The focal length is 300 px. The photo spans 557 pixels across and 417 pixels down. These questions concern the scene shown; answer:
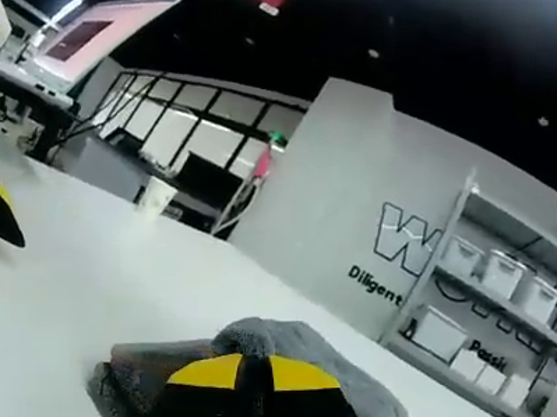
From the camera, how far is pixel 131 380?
114 millimetres

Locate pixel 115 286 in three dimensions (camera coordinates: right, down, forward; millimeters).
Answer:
(-156, 75, 246)

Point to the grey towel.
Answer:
[264,338]

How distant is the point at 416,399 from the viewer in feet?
1.388

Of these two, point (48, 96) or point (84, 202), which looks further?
point (84, 202)

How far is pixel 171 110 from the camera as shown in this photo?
4.965 m

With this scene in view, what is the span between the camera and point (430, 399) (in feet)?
1.516

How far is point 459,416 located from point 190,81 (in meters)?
5.771

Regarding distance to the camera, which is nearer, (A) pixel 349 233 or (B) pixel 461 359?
(B) pixel 461 359

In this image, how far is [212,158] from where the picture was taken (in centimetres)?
417.6

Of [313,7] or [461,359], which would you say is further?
[313,7]

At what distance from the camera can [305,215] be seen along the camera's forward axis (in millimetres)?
2748

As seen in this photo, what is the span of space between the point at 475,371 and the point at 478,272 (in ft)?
2.298

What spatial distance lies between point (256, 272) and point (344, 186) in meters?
2.065

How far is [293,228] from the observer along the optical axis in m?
2.746

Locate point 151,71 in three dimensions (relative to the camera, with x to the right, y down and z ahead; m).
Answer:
(-2.762, -3.130, 5.689)

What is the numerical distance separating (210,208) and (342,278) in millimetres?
1360

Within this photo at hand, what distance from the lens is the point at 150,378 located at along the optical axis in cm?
12.0
